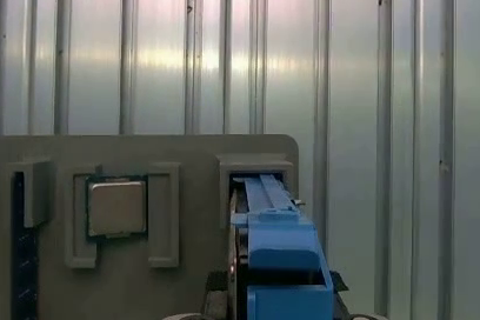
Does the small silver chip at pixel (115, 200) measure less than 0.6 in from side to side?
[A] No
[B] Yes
[A]

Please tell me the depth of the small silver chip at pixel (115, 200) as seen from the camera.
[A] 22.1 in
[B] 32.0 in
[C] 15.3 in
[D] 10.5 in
[D]

